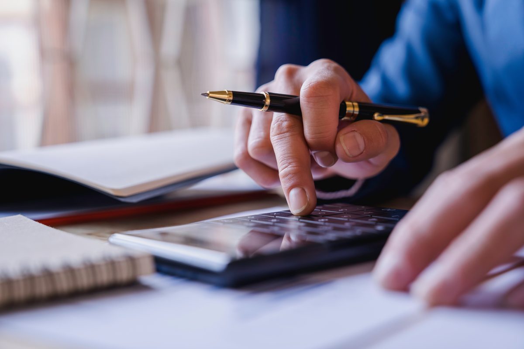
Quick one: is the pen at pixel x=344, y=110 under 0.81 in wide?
Yes.

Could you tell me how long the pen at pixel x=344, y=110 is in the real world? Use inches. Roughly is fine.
6 in.

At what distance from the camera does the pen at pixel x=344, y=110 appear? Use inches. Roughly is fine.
18 in.

